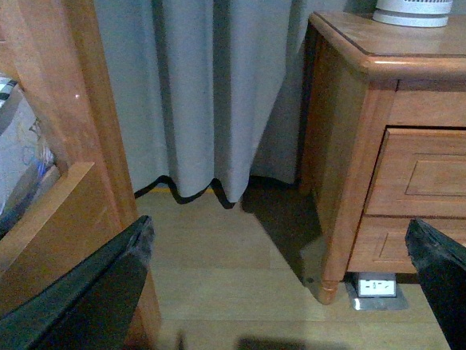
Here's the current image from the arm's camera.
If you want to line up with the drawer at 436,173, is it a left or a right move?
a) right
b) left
a
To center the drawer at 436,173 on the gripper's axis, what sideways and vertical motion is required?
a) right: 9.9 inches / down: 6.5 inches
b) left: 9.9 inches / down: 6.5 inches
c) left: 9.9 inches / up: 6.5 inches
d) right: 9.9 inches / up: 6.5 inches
a
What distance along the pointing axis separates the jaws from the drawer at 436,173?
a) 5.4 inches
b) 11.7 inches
b
